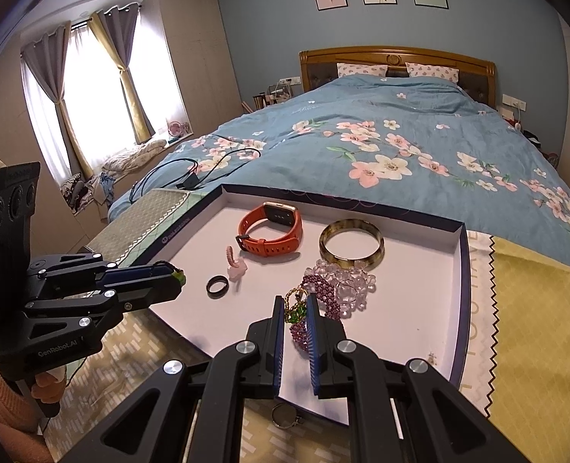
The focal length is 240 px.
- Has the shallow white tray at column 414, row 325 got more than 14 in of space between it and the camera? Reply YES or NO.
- NO.
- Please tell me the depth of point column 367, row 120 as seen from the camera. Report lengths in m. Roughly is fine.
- 0.70 m.
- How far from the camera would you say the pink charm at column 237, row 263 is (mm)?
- 214 mm.
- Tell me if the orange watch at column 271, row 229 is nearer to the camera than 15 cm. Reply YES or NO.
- NO.
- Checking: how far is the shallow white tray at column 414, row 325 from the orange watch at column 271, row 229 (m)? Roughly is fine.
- 0.18 m.
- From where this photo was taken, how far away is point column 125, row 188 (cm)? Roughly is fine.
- 174 cm.
